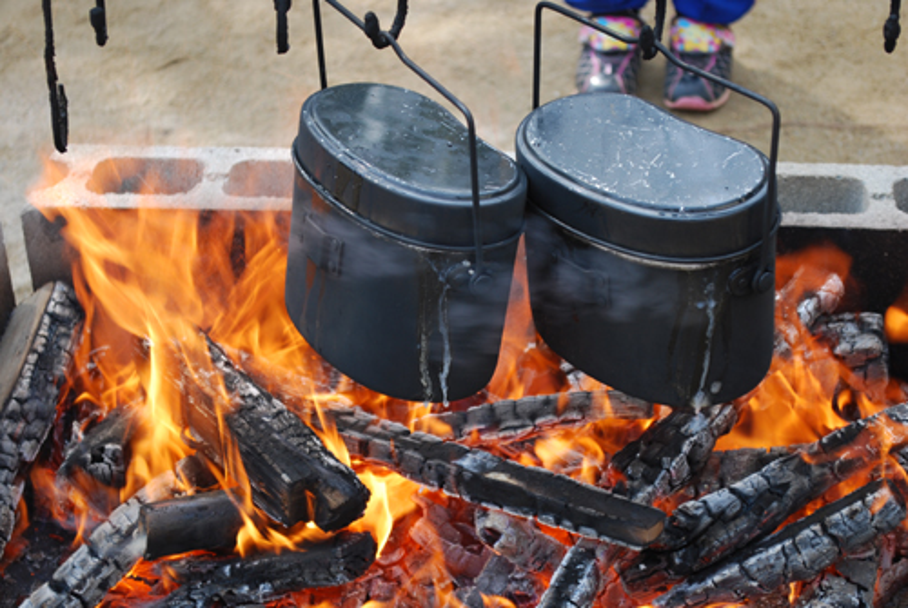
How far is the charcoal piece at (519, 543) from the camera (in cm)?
125.8
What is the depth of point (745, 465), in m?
1.312
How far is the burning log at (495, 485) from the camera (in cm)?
124.7
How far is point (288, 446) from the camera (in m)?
1.249
